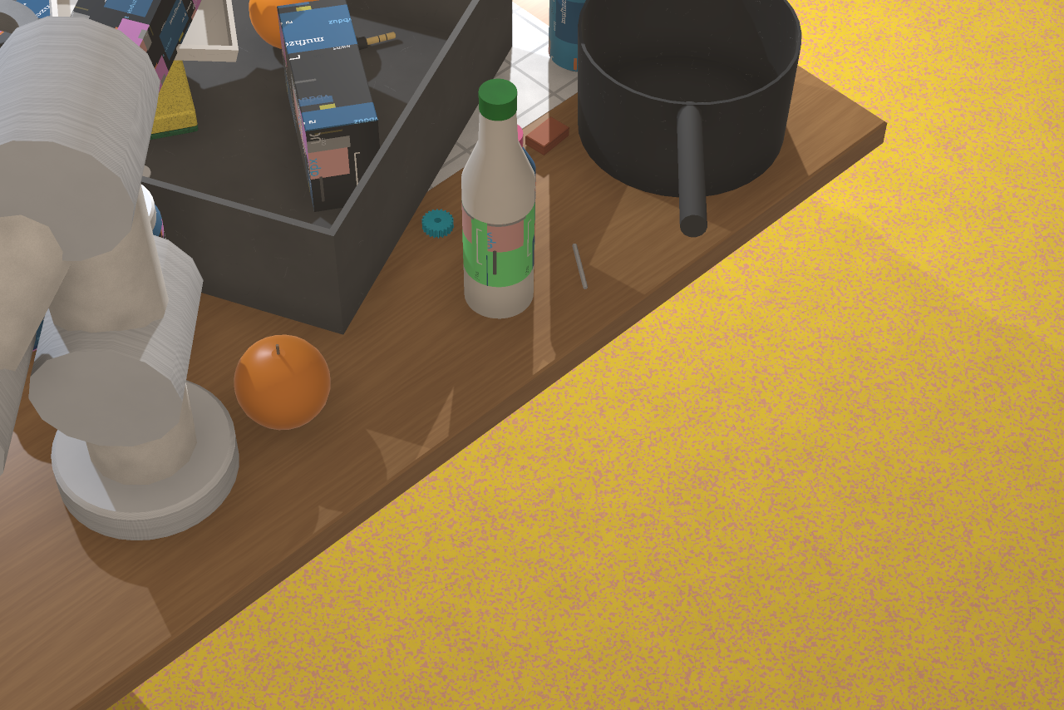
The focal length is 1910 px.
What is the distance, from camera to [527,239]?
1580 millimetres

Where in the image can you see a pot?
(684,71)

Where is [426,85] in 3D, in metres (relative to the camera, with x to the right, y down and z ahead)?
(-0.091, -0.232, 1.649)

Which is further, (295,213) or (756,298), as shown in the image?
(756,298)

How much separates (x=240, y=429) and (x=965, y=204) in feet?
4.91

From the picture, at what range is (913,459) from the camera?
2447 mm

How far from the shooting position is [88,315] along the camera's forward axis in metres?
1.32

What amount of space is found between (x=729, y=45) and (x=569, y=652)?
2.588ft

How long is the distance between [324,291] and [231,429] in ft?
0.49

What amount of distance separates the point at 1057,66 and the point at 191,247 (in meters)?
1.76

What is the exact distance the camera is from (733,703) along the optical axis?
2.21 m

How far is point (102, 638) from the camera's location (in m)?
1.43

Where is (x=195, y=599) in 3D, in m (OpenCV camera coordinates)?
(-0.255, 0.185, 1.449)

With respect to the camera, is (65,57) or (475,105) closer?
(65,57)

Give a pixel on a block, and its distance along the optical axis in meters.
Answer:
[547,135], 1.767 meters

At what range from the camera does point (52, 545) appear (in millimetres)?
1480

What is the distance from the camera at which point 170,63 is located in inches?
67.85

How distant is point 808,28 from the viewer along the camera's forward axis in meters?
3.00

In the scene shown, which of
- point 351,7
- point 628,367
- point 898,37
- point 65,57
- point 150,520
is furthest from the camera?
point 898,37
